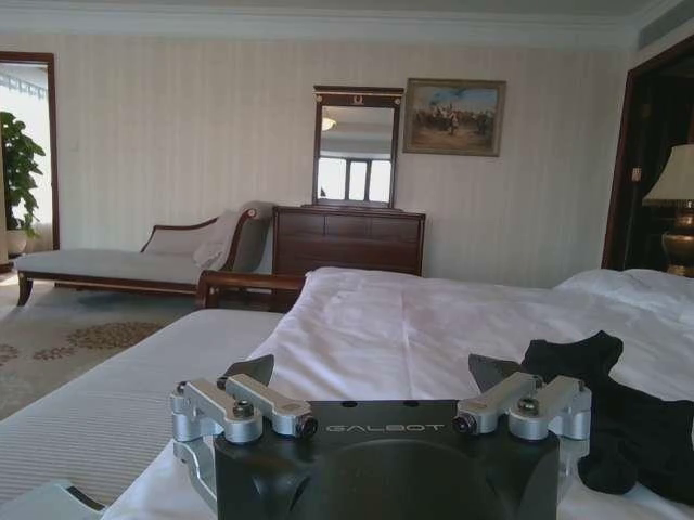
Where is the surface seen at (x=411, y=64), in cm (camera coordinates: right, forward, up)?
(51.7, 349.0, 165.4)

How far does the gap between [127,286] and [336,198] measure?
5.792 feet

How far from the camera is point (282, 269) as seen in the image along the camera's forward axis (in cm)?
328.9

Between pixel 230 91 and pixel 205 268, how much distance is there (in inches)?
61.84

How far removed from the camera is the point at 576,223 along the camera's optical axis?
3559 millimetres

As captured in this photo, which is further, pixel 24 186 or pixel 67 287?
pixel 24 186

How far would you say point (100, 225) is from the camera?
383.0 centimetres

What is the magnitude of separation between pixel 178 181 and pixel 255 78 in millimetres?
1108

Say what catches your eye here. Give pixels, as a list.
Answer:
- T-shirt [613, 416]

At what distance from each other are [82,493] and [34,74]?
4448mm

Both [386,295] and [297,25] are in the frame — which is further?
[297,25]

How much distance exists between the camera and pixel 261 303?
3657mm

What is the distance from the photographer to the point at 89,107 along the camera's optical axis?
12.137ft

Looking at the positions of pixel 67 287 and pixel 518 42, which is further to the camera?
pixel 67 287

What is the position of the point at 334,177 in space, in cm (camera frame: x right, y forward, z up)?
(-11.8, 361.6, 75.1)

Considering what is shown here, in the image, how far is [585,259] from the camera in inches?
141.19

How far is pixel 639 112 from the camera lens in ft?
10.718

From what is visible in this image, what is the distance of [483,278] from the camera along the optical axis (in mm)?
3668
